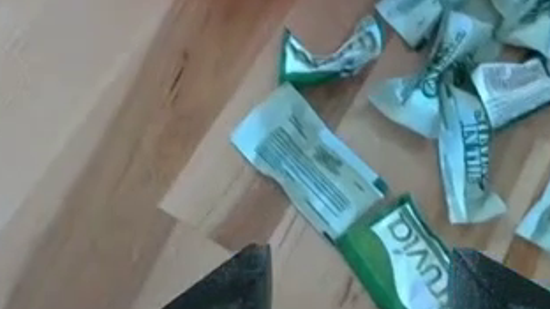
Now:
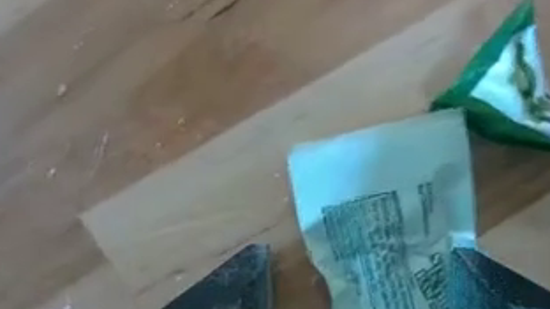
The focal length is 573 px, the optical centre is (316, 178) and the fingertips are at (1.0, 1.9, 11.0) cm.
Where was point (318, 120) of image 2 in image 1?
[235, 120]
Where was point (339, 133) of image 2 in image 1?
[245, 116]
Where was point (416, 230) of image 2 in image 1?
[300, 139]
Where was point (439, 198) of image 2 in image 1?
[302, 121]
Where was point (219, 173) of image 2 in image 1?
[206, 161]
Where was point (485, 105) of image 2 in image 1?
[294, 73]
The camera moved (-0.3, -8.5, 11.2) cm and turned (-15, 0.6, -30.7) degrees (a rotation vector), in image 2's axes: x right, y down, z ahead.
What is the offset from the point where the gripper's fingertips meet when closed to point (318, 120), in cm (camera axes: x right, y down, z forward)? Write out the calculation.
In image 1: (235, 120)
Lens distortion: small
Without the rotation = (235, 120) rotated by (15, -0.6, 30.7) degrees = (308, -71)
Parallax in y = -71 - 120 = -191 px
Pixels from centre = -71 - 178 = -249 px
Depth = (focal length * move down - pixels from centre * move ahead) / parallax = (573 * (-8.5) - (-249) * 11.2) / (-191) = (-4870.5 - (-2788.8)) / (-191) = -2081.7 / (-191) = 10.9 cm
Right of the camera = (x - centre x) * depth / focal length = (318 - 316) * 10.9 / 573 = 0.0 cm
Down from the camera = (y - centre y) * depth / focal length = (120 - 178) * 10.9 / 573 = -1.1 cm
From the fingertips = (right, down, depth) - fingertips = (0.0, -1.1, 10.9) - (1.0, 1.9, 11.0) = (-1.0, -3.0, -0.1) cm
If I closed now, would that point be between the fingertips? no
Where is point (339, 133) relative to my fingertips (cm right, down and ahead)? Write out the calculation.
In image 1: (245, 116)
Lens distortion: small
Without the rotation = (245, 116) rotated by (15, -0.6, 30.7) degrees = (320, -69)
Parallax in y = -69 - 133 = -202 px
Pixels from centre = -69 - 178 = -247 px
Depth = (focal length * move down - pixels from centre * move ahead) / parallax = (573 * (-8.5) - (-247) * 11.2) / (-202) = (-4870.5 - (-2766.4)) / (-202) = -2104.1 / (-202) = 10.4 cm
Right of the camera = (x - centre x) * depth / focal length = (339 - 316) * 10.4 / 573 = 0.4 cm
Down from the camera = (y - centre y) * depth / focal length = (133 - 178) * 10.4 / 573 = -0.8 cm
From the fingertips = (right, down, depth) - fingertips = (0.4, -0.8, 10.4) - (1.0, 1.9, 11.0) = (-0.6, -2.7, -0.6) cm
If I closed now, would that point be between the fingertips? no
